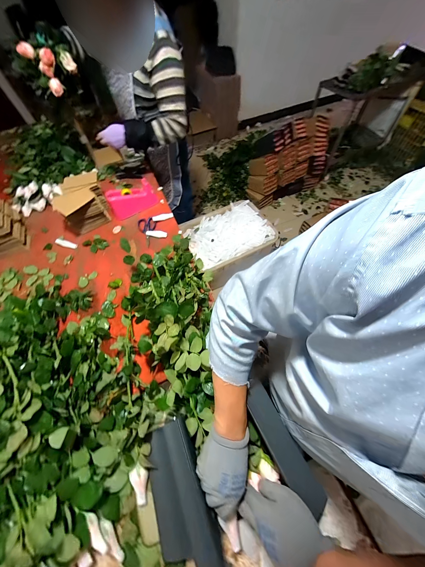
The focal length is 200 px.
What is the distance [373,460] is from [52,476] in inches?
22.76

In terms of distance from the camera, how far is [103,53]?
2.644 ft

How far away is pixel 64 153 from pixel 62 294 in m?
0.835

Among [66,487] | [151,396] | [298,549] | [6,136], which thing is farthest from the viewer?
[6,136]

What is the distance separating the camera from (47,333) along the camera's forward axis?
0.625 metres

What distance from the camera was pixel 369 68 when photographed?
5.557 feet

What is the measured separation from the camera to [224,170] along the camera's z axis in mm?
2224

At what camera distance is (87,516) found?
40.4 cm

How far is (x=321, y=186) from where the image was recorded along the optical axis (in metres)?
2.214

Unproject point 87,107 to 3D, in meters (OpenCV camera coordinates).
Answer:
(-0.845, -1.190, 1.376)

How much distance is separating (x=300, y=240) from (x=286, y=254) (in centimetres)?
2.2

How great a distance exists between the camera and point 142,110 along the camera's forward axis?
91.8 centimetres

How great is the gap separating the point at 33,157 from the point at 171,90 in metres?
0.777

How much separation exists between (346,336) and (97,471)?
1.977 ft

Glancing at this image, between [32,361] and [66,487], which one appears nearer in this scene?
[66,487]

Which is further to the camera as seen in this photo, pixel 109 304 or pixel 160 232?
pixel 160 232

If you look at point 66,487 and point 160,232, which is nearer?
point 66,487

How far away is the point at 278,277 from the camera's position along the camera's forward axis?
25.1 cm

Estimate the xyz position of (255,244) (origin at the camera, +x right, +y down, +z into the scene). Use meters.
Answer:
(0.299, -0.270, 1.424)

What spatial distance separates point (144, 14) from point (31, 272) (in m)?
0.978

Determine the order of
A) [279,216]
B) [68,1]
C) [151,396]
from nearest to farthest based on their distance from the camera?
1. [151,396]
2. [68,1]
3. [279,216]

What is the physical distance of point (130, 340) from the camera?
0.622 m

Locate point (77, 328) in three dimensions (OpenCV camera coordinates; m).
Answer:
(-0.441, 0.146, 0.665)
